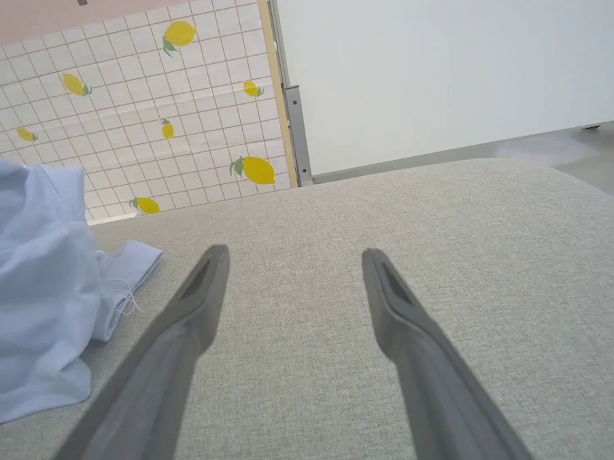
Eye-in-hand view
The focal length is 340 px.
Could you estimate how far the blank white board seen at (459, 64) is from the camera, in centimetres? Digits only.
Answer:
99.3
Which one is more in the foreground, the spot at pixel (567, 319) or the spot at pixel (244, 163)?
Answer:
spot at pixel (567, 319)
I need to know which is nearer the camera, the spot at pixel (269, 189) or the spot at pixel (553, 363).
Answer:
spot at pixel (553, 363)
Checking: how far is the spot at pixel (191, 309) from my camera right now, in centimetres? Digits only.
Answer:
8.0
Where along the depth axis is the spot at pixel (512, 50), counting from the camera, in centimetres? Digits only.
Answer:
98.9
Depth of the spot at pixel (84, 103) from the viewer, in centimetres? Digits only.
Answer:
76.7
